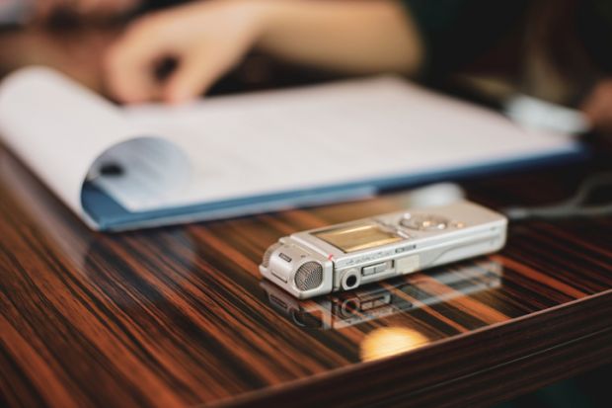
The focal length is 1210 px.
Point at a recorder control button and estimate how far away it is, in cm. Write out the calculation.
Position in the image: (424, 222)
Opposite edges: (401, 221), (447, 223)
Apparent span = √((447 − 401)² + (223 − 221)²) = 46 px
True span ≈ 2.1 cm
Distance = focal length × true span / apparent span = 1210 × 2.1 / 46 = 55.2 cm
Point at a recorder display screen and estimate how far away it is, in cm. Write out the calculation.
Position in the image: (356, 237)
Opposite edges: (314, 235), (400, 237)
Apparent span = √((400 − 314)² + (237 − 235)²) = 86 px
True span ≈ 3.8 cm
Distance = focal length × true span / apparent span = 1210 × 3.8 / 86 = 53.5 cm
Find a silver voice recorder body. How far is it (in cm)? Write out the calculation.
Position in the image: (382, 247)
Opposite edges: (260, 271), (506, 223)
Apparent span = √((506 − 260)² + (271 − 223)²) = 251 px
True span ≈ 11.2 cm
Distance = focal length × true span / apparent span = 1210 × 11.2 / 251 = 54.0 cm
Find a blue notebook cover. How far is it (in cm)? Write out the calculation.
Position in the image: (299, 198)
Opposite edges: (94, 217), (587, 154)
Apparent span = √((587 − 94)² + (217 − 154)²) = 497 px
True span ≈ 26.2 cm
Distance = focal length × true span / apparent span = 1210 × 26.2 / 497 = 63.8 cm
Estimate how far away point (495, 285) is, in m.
0.54
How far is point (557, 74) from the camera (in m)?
0.91
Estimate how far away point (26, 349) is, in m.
0.48
